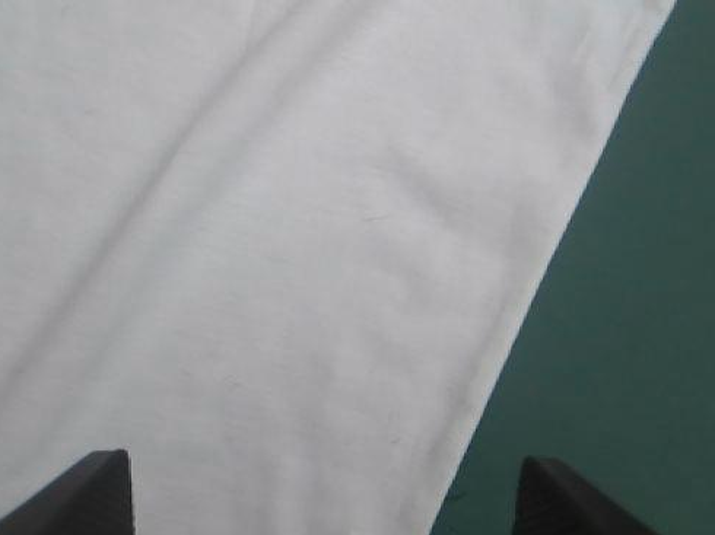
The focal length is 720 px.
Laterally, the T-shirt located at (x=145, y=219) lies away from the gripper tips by 57 mm left.
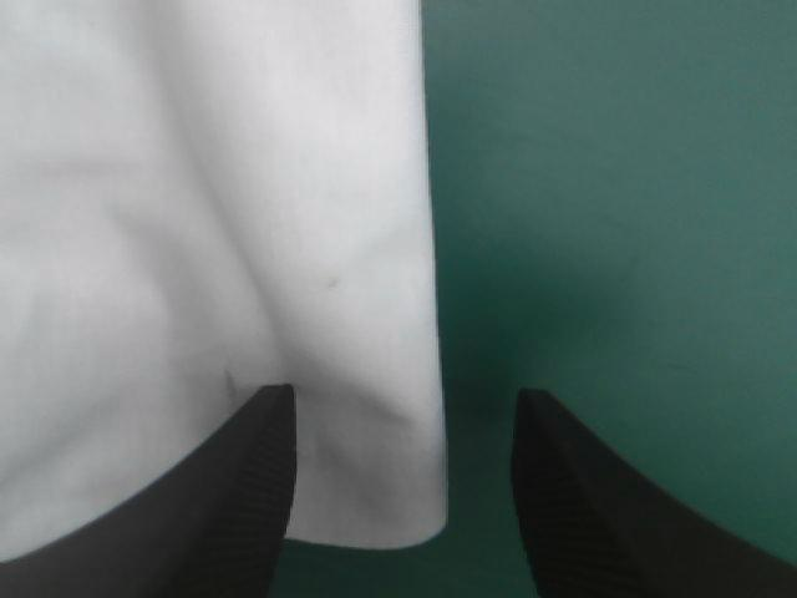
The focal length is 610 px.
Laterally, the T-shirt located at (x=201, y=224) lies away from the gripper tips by 41 mm left.
